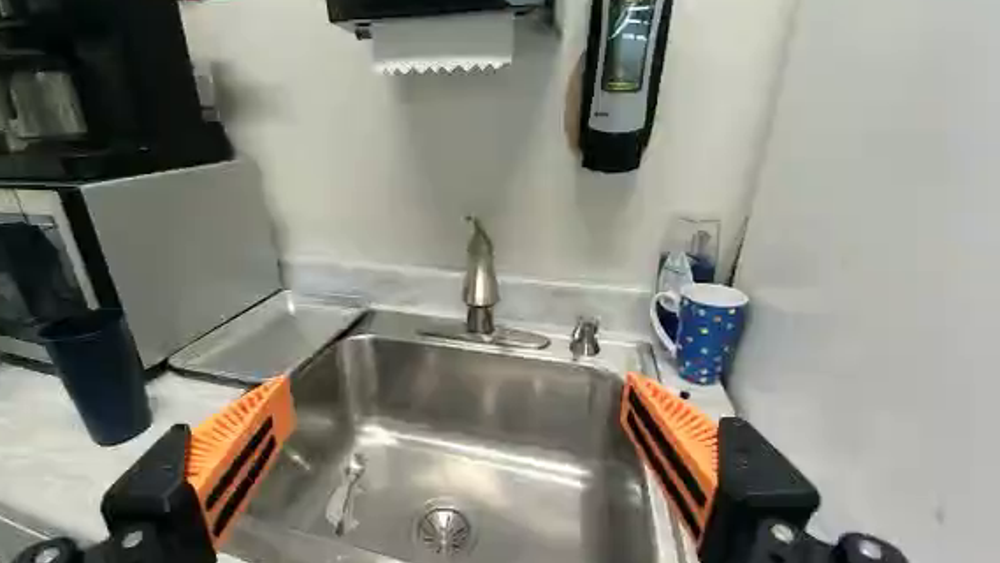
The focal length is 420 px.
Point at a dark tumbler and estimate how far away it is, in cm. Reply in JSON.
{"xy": [92, 347], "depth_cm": 49.3}
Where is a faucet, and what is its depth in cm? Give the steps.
Pixel: (482, 289)
Endpoints: (480, 222), (480, 333)
Span in the image = 333 - 222 = 111 px
True span ≈ 20.0 cm
Distance = focal length * true span / span in the image = 420 * 20.0 / 111 = 75.7 cm
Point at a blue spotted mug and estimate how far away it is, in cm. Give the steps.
Pixel: (709, 308)
Endpoints: (699, 284), (699, 382)
Span in the image = 382 - 284 = 98 px
True span ≈ 15.1 cm
Distance = focal length * true span / span in the image = 420 * 15.1 / 98 = 64.7 cm
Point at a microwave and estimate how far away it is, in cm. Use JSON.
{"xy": [169, 247], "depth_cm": 67.6}
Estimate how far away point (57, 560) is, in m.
0.098
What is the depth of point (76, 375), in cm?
49.7
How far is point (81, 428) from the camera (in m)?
0.578
